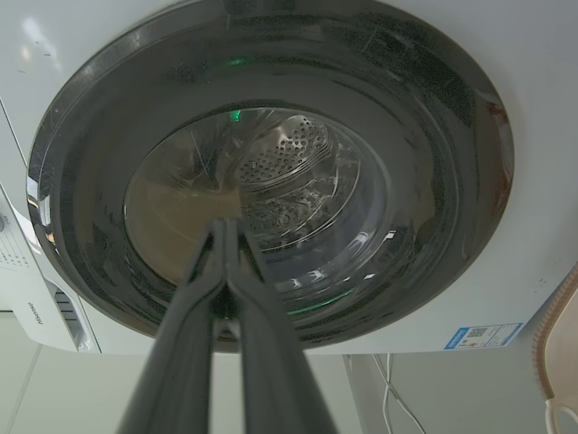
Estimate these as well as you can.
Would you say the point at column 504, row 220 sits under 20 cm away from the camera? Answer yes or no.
No
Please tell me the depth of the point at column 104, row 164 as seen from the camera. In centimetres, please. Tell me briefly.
About 31.2 cm.
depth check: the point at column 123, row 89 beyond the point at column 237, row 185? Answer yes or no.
No
